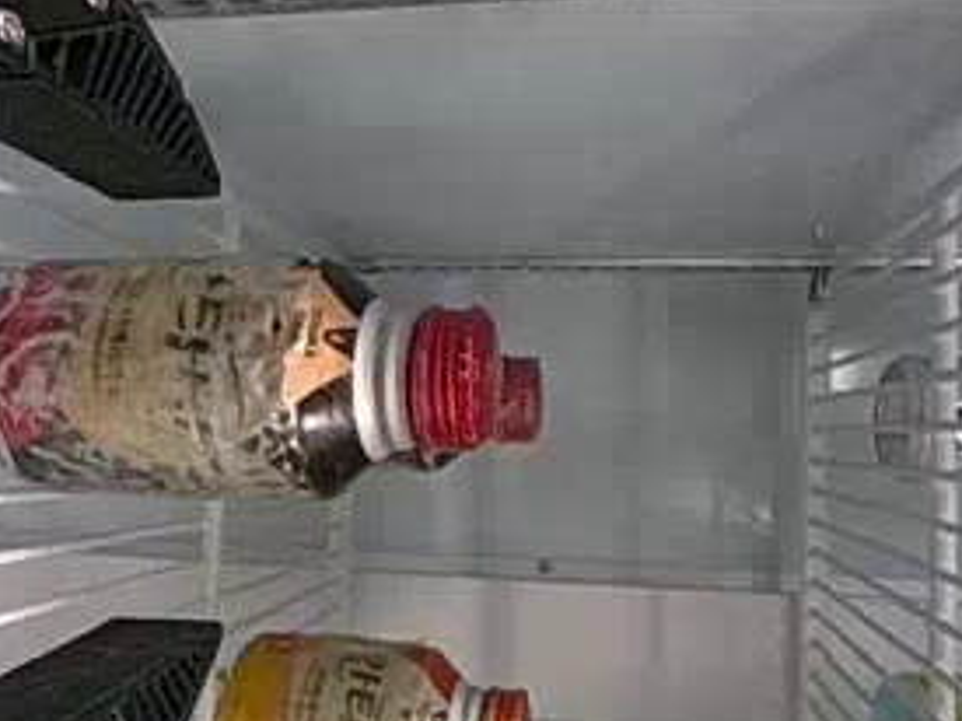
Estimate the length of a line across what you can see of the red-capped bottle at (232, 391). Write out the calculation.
Physical size ~ 5.7 cm
Opposite edges: (232, 260), (232, 491)
Size in the image = 491 - 260 = 231 px
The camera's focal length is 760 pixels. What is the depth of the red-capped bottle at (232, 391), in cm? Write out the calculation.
Depth = focal length * physical size / size in the image = 760 * 5.7 / 231 = 18.8 cm
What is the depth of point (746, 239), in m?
0.390
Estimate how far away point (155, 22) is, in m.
0.196
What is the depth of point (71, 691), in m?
0.129
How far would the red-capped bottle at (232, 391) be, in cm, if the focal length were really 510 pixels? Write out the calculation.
Depth = focal length * physical size / size in the image = 510 * 5.7 / 231 = 12.6 cm
